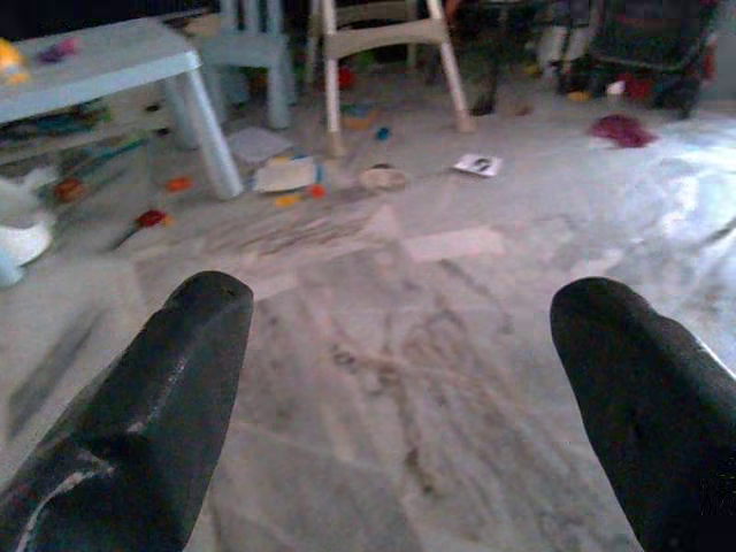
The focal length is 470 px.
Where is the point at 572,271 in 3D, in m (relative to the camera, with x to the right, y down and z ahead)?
(0.498, -0.012, 1.177)

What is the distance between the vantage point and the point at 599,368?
0.09 metres

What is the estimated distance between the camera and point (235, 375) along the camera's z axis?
9.3 cm

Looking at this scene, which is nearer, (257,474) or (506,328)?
(257,474)

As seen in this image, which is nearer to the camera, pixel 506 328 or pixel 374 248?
pixel 506 328

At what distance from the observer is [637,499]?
2.84 inches

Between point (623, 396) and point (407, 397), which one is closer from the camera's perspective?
point (623, 396)

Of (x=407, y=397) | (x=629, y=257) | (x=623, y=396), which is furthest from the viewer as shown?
(x=629, y=257)

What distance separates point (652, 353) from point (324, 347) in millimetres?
982

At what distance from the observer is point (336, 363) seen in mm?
1000

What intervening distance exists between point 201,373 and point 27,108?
132.5 centimetres

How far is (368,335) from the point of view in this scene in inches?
41.47

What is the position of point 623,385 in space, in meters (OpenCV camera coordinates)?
(0.041, 0.018, 0.077)

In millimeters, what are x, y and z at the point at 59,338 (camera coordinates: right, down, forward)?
(-730, 143, 1087)

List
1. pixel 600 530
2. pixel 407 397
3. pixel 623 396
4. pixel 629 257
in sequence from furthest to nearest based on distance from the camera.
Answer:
pixel 629 257, pixel 407 397, pixel 600 530, pixel 623 396

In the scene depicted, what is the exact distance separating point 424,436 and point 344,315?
343 millimetres

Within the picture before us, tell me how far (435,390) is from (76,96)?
107.9cm

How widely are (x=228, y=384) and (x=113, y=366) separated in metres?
0.02

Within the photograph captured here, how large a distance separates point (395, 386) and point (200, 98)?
933 mm

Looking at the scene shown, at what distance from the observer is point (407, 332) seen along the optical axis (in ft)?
3.46

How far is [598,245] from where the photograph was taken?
1.25 m

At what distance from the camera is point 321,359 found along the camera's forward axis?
1.01m

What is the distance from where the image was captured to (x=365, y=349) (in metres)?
1.03
